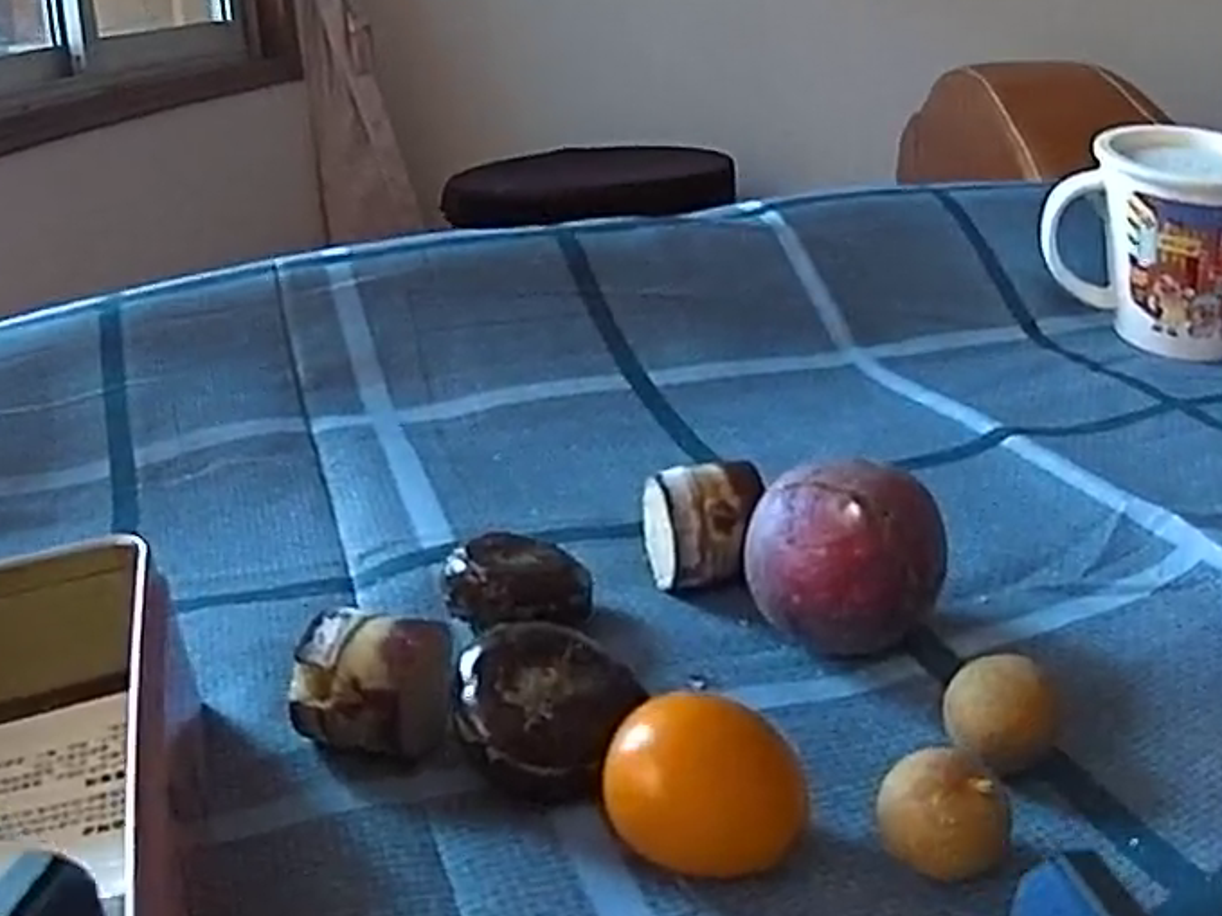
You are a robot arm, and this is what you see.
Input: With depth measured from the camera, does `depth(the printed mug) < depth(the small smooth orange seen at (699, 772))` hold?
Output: no
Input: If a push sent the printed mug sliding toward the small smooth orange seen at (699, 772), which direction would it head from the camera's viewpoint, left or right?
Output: left
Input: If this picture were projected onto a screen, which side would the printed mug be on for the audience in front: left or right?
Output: right
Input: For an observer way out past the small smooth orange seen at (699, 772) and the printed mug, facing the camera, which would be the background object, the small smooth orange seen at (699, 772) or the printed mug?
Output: the small smooth orange
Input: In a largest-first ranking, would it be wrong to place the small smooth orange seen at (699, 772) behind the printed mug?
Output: no
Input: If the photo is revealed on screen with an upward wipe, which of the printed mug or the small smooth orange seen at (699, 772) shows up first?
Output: the small smooth orange
